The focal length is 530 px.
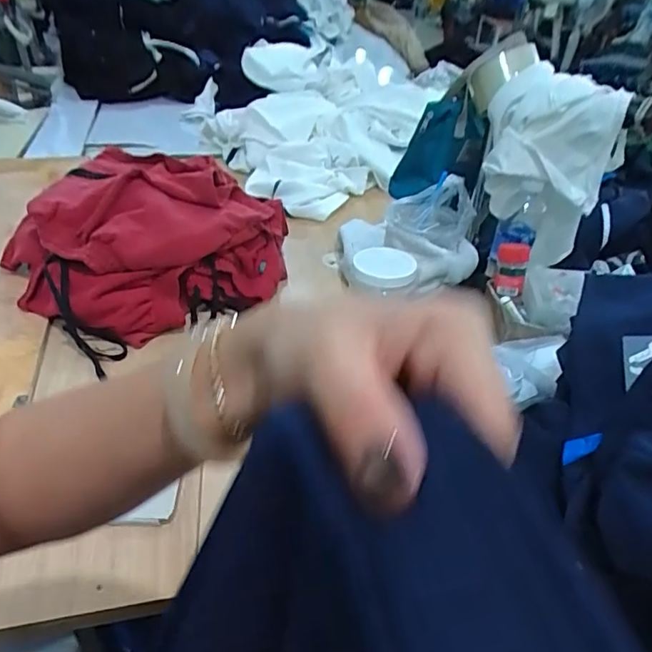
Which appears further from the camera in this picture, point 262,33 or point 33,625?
point 262,33

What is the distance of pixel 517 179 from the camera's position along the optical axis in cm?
83.0

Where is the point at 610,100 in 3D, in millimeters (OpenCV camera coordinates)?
(369, -291, 728)

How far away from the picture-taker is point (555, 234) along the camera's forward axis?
86.3 centimetres

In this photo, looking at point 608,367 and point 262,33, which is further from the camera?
point 262,33

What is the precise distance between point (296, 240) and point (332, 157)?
0.704ft

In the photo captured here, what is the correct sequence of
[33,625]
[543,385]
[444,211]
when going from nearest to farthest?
[33,625]
[543,385]
[444,211]

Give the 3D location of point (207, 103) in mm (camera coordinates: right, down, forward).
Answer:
(-383, -713, 1720)

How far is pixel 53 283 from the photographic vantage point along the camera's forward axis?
2.515ft

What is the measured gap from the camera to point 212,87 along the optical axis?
5.578 feet

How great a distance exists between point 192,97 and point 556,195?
4.559 ft

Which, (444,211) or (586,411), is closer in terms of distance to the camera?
(586,411)

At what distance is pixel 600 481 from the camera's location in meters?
0.385

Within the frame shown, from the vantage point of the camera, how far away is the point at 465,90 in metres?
0.859

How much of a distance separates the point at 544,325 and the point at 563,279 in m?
0.102

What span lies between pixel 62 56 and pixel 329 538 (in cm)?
207.5

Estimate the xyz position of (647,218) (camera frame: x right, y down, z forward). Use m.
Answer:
(0.550, -0.183, 0.957)

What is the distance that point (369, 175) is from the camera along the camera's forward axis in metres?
1.310

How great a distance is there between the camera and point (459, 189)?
0.819 m

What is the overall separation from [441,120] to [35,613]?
83.2 centimetres

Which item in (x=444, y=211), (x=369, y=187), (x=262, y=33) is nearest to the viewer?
(x=444, y=211)

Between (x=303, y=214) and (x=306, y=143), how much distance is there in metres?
0.181

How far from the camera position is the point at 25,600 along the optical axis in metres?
0.454
